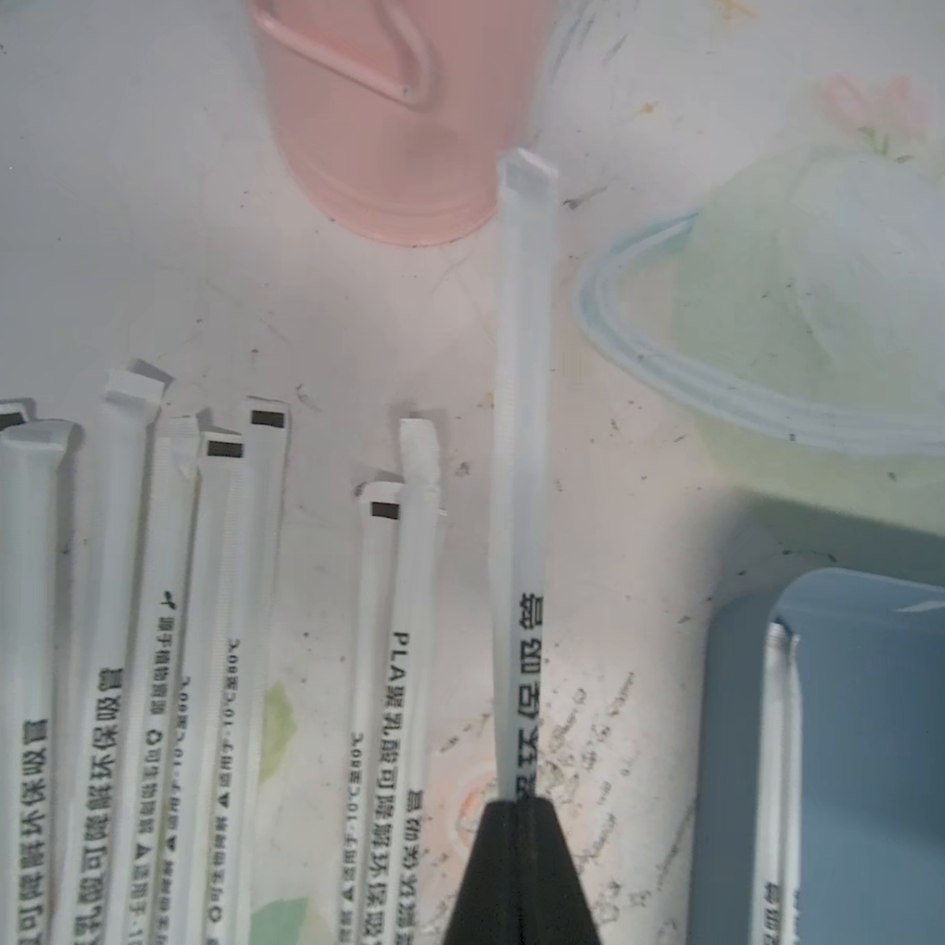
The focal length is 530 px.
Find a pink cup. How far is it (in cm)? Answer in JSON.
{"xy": [399, 83], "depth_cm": 13.2}
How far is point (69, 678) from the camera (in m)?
0.16
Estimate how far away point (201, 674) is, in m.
0.17
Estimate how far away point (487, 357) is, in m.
0.20
